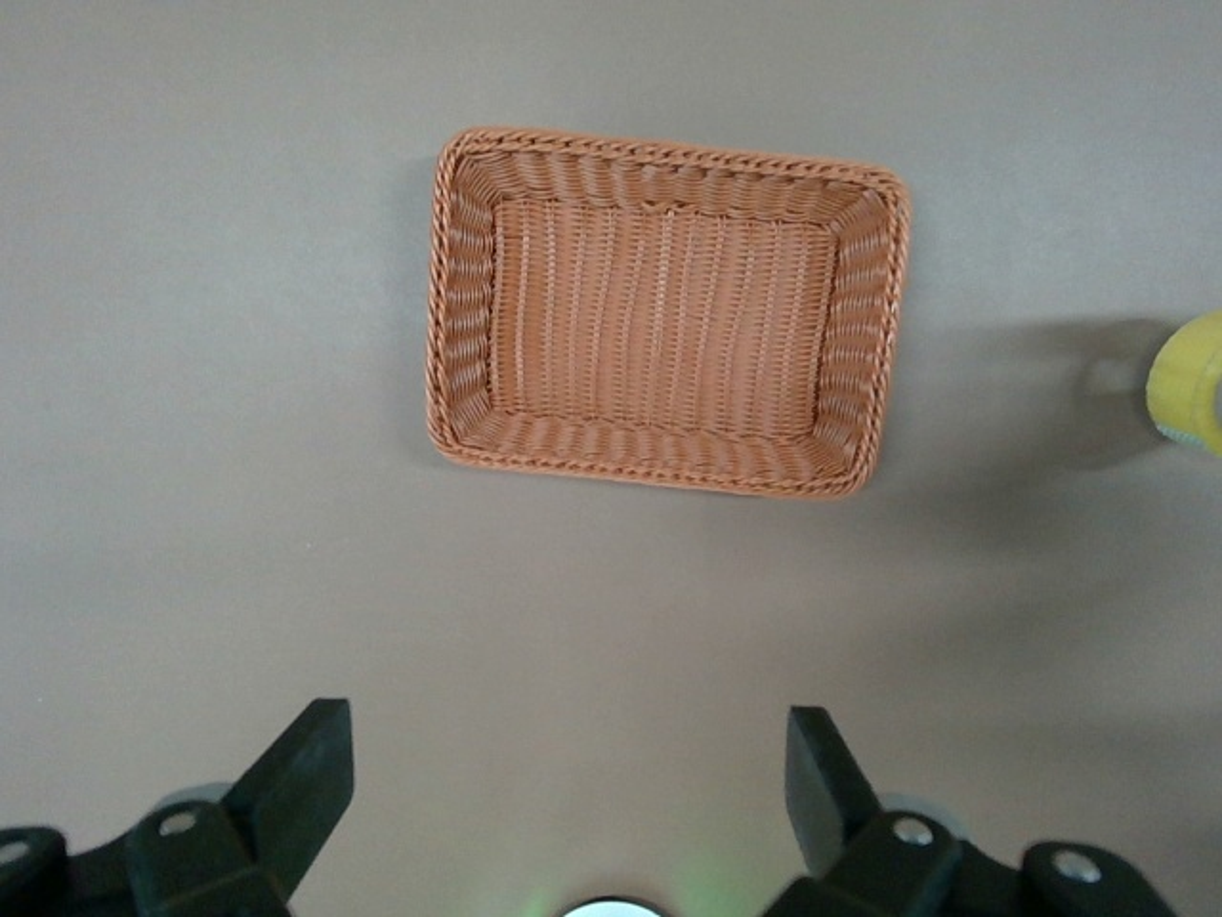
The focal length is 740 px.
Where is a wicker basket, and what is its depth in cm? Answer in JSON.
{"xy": [669, 306], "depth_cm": 60.4}
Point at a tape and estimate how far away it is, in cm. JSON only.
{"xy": [1188, 383], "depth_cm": 55.1}
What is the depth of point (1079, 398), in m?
0.617
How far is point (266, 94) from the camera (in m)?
0.578
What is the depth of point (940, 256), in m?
0.596
